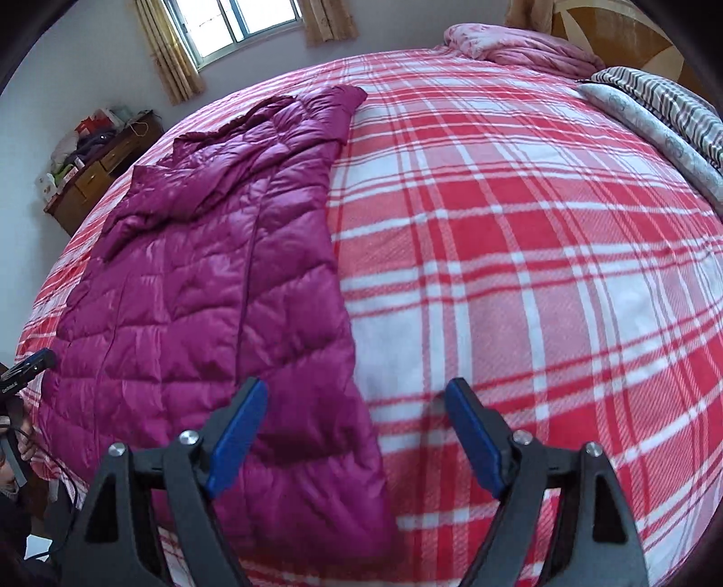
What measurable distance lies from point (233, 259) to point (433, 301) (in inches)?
4.99

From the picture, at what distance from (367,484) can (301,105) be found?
376 millimetres

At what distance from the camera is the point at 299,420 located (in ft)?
0.371

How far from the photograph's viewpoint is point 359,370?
12.3cm

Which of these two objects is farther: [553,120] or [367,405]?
[553,120]

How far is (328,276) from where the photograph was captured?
0.475 ft

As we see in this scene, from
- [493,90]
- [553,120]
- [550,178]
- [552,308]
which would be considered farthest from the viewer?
[493,90]

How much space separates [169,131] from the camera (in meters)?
0.935

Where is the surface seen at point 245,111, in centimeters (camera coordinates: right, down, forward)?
(-27.3, -50.1, 54.3)

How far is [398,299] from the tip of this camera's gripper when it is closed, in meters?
0.047

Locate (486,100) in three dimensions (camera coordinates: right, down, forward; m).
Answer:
(0.199, -0.305, 0.287)

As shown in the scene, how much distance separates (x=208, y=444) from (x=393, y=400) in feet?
0.251

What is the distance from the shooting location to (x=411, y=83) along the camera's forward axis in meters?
0.389

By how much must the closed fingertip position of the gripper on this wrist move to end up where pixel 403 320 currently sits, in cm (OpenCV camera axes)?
(2.4, -3.0, 0.2)

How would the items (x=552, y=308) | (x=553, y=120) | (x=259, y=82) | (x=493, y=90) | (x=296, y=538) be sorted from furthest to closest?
(x=259, y=82) → (x=493, y=90) → (x=553, y=120) → (x=552, y=308) → (x=296, y=538)

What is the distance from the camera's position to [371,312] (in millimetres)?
137

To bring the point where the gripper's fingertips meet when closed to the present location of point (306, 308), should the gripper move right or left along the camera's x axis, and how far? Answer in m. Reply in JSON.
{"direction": "left", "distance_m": 0.024}

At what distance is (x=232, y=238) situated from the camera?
0.181 m

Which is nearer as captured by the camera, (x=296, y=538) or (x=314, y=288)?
(x=296, y=538)

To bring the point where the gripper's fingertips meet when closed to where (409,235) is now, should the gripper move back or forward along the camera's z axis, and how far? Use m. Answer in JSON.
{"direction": "forward", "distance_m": 0.029}

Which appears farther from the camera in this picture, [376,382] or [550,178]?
[550,178]

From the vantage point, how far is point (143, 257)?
0.210m

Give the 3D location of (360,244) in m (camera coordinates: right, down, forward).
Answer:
(0.005, -0.037, 0.163)

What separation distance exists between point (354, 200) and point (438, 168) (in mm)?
76

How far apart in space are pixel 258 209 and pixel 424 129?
0.634 ft

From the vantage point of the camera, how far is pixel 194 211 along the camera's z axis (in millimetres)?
210

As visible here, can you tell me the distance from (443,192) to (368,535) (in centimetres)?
20.5
